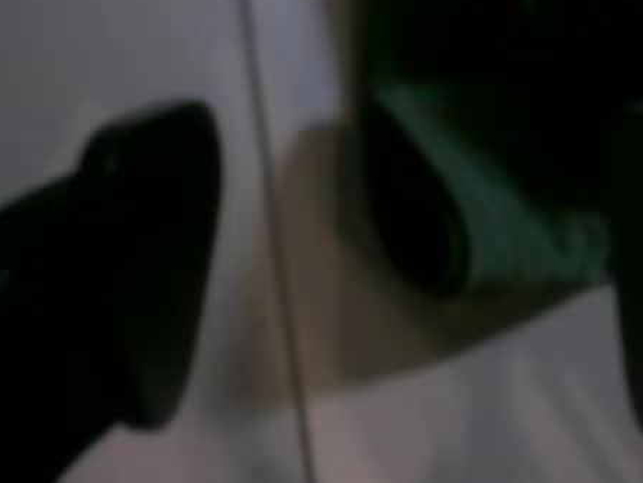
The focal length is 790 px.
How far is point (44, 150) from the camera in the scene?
0.462ft

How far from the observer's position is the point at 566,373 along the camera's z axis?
199 mm

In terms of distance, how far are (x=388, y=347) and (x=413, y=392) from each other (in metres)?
0.012

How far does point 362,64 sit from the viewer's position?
172 millimetres

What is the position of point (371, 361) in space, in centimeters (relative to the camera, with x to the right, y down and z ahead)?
(1.1, 2.6, 17.1)

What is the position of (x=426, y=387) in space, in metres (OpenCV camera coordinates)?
(0.024, 0.033, 0.178)

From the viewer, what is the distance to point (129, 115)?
14.8 cm

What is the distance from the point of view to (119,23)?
0.147 m

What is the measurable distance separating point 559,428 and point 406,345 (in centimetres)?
5.3

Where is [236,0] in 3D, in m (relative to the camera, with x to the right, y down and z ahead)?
(-0.016, -0.048, 0.158)

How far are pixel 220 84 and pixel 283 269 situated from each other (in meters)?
0.038

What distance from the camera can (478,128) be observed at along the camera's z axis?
178mm

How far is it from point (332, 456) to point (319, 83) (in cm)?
7.7

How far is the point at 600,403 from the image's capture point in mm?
205

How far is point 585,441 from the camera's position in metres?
0.202

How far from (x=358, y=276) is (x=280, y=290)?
0.73 inches

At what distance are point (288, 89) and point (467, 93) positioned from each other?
4.4 cm

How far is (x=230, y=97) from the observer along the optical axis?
157 mm
